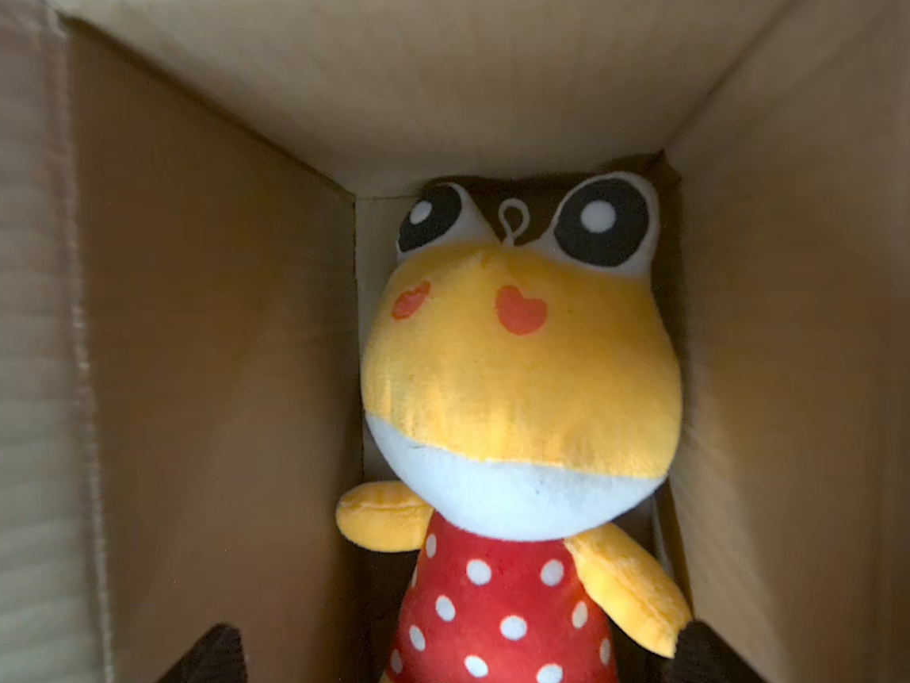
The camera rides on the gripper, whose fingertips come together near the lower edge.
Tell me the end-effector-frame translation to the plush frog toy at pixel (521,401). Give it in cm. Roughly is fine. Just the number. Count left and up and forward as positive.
(-2, +1, +6)

